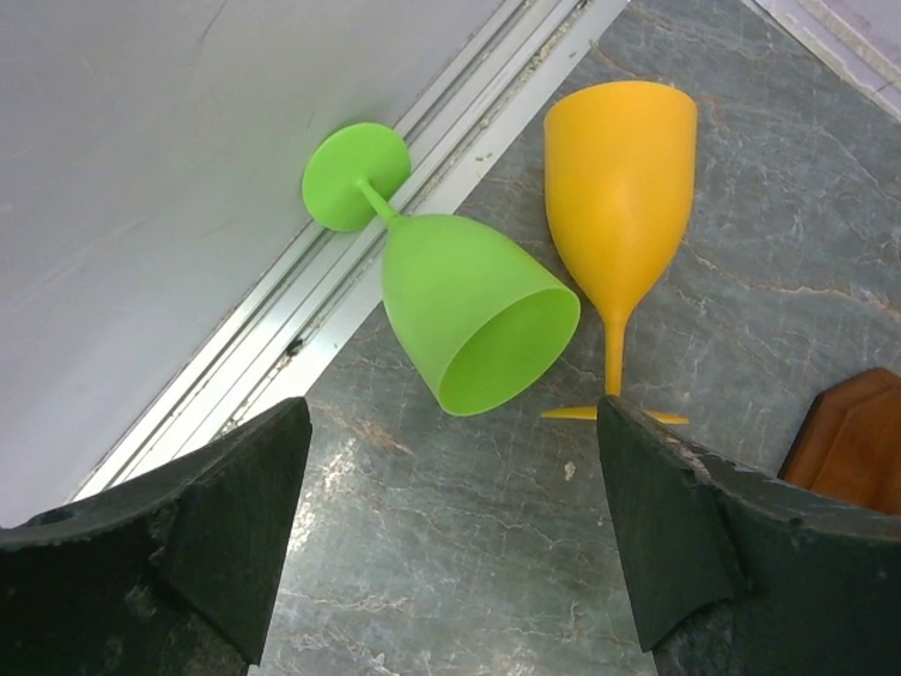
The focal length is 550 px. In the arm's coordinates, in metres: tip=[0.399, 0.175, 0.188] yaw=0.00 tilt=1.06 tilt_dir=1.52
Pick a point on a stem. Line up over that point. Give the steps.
Stem: pixel (370, 193)
Going straight down, the gripper lands at: (427, 422)
Error right in the image: about -0.034 m
Error up in the image: about 0.139 m
Image right, in the arm's axes = (cos(yaw), sin(yaw)) = (cos(0.00), sin(0.00)) = (1.000, 0.000)
Image up, in the arm's axes = (-sin(yaw), cos(yaw)) = (0.000, 1.000)
Move = error right * image right + error up * image up = -0.034 * (1.000, 0.000) + 0.139 * (0.000, 1.000) = (-0.034, 0.139) m
New position = tip + move = (0.399, 0.175) + (-0.034, 0.139) = (0.365, 0.314) m
Length of the move = sqrt((-0.034)^2 + 0.139^2) = 0.143 m
Already lined up (within 0.02 m)? 0.143 >= 0.02, so no
